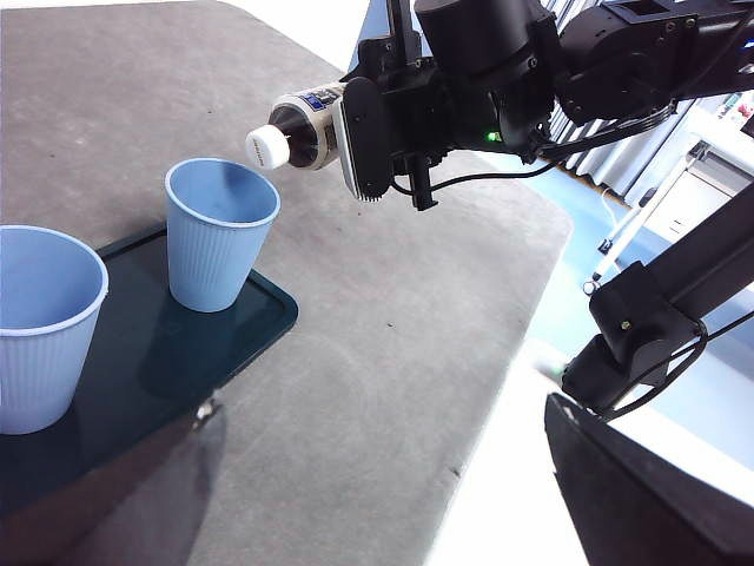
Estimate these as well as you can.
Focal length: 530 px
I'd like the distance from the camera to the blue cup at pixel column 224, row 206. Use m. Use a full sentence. The estimated depth of the blue cup at pixel column 224, row 206 from the camera is 0.469 m.
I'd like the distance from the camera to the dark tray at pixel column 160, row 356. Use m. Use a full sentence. The estimated depth of the dark tray at pixel column 160, row 356 from the camera is 0.418 m.
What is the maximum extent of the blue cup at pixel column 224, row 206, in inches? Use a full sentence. Lengthwise, the blue cup at pixel column 224, row 206 comes in at around 5.0 in.
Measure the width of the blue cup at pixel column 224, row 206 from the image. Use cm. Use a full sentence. The real width of the blue cup at pixel column 224, row 206 is roughly 7.7 cm.
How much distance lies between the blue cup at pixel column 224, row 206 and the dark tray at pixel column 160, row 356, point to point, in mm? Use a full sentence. The distance of the blue cup at pixel column 224, row 206 from the dark tray at pixel column 160, row 356 is about 138 mm.
